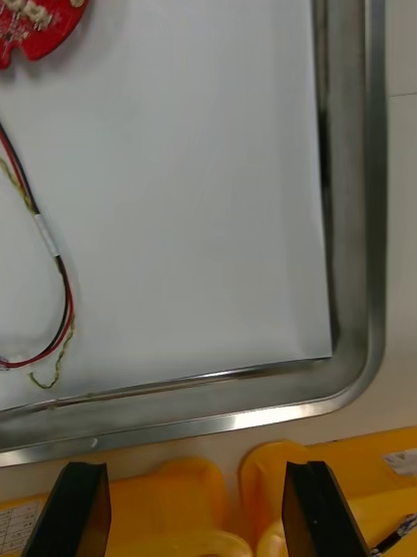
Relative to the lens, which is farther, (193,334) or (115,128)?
(193,334)

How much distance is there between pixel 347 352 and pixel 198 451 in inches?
4.63

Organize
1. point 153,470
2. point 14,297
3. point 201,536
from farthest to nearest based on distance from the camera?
point 153,470 → point 14,297 → point 201,536

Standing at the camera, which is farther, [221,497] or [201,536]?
[221,497]

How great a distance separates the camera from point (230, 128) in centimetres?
21.1

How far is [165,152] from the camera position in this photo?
0.210 meters

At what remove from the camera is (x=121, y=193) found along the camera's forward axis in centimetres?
21.1

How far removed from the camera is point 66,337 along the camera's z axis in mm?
226

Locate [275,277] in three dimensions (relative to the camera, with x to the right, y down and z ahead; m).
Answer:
(0.040, -0.001, 0.235)

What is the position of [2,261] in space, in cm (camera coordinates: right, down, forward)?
(-11.3, -0.9, 21.1)

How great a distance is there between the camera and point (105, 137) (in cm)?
20.3

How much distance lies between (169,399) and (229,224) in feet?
0.354

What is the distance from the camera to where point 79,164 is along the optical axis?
205mm

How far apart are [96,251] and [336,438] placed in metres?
0.206

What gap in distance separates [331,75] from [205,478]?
248 millimetres

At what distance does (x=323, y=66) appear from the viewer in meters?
0.209

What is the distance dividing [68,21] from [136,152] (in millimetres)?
65

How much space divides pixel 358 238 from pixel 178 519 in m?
0.180

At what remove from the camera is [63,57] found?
7.55 inches

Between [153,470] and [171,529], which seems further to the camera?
[153,470]

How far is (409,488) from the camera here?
208 mm

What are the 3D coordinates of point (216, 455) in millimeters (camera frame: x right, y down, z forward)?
(5, 120, 263)

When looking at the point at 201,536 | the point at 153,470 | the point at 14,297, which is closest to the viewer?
the point at 201,536
